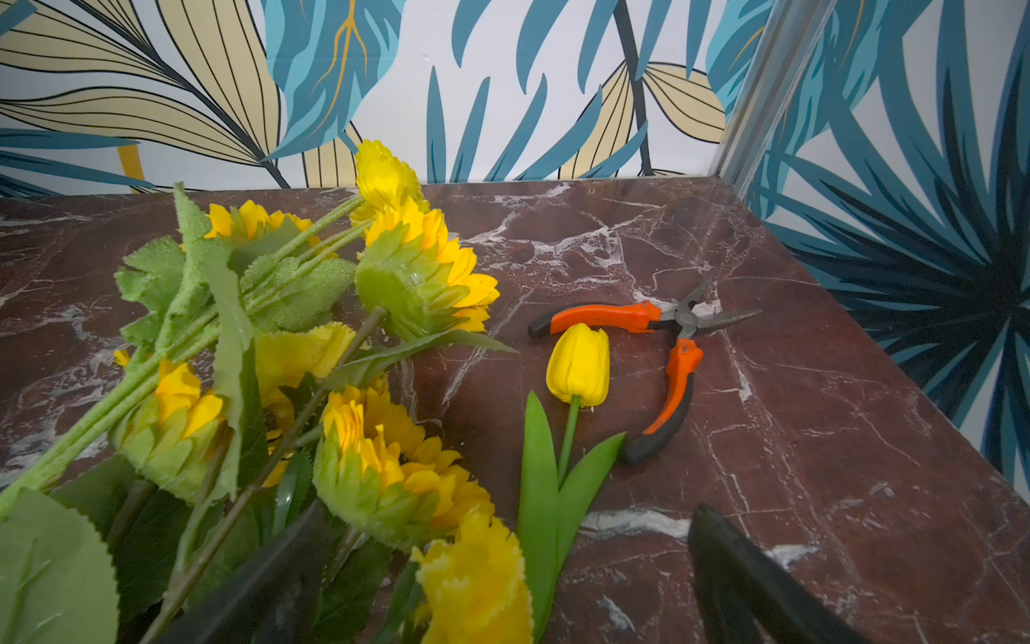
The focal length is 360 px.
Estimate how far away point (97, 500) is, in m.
0.165
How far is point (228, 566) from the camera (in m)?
0.138
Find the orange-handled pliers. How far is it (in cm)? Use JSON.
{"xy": [641, 318], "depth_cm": 24.9}
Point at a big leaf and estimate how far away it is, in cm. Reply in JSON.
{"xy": [237, 390], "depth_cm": 13.7}
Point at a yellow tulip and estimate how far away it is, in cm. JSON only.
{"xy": [581, 363], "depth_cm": 20.6}
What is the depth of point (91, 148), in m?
0.383
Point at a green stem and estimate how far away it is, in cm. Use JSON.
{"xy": [574, 403], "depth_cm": 20.3}
